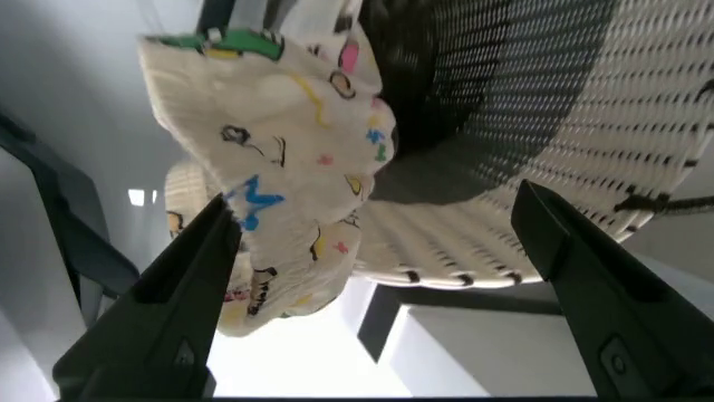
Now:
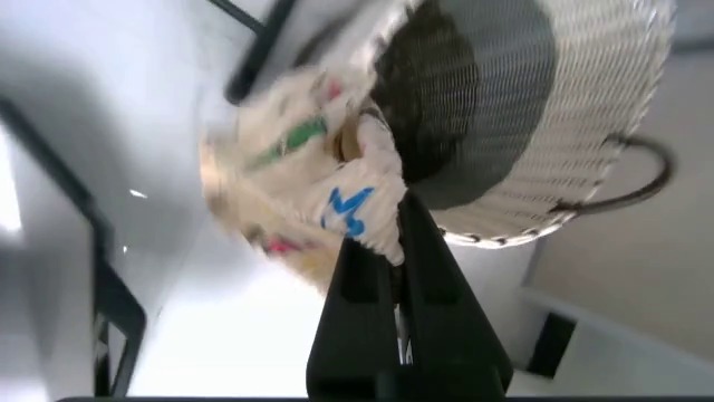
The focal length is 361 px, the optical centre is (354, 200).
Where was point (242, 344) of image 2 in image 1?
[260, 325]
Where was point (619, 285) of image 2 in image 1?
[678, 222]
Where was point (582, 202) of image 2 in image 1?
[665, 197]
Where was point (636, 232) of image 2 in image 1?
[705, 160]
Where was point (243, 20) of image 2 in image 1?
out of view
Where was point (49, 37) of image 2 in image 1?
out of view
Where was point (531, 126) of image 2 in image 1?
[586, 63]
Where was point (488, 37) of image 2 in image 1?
out of view
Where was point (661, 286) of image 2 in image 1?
out of view
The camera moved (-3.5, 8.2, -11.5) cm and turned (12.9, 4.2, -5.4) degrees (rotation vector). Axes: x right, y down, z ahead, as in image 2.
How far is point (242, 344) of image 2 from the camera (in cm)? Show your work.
Match in image 1: (260, 325)
Lens distortion: small
Without the rotation = (260, 325) rotated by (-12.9, -4.2, 5.4) degrees = (201, 418)
Disparity in y = 418 - 344 = 74 px
Pixels from centre = 418 - 200 = 218 px
Depth = (focal length * move down - pixels from centre * move ahead) / disparity = (361 * 8.2 - 218 * (-11.5)) / 74 = (2960.2 - (-2507)) / 74 = 5467.2 / 74 = 73.9 cm
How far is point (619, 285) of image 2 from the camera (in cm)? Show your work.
Match in image 1: (678, 222)
Lens distortion: too large to triangulate
Estimated depth ~ 96.7 cm
